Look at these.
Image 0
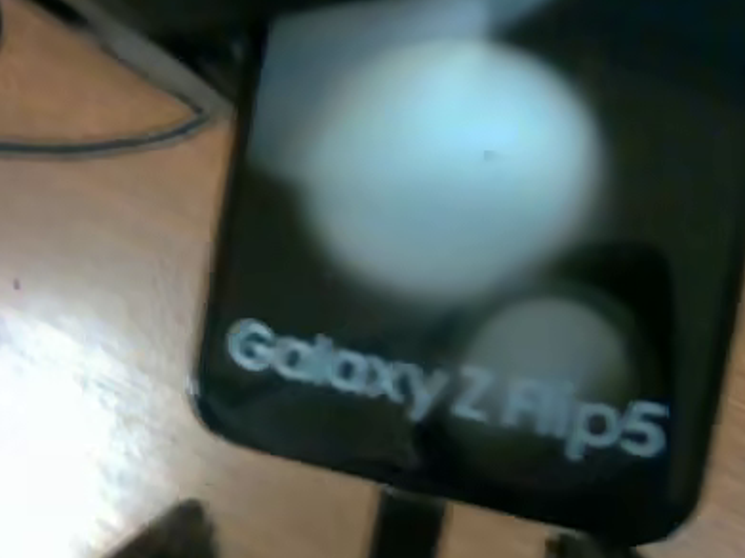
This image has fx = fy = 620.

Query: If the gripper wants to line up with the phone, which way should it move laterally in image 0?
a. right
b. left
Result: a
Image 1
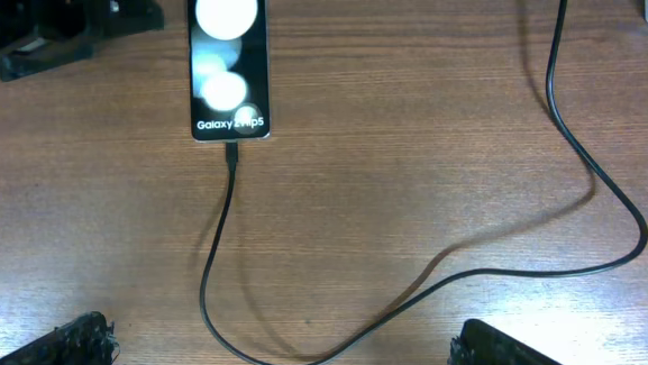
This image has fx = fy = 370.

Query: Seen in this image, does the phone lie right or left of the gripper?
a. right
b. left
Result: b
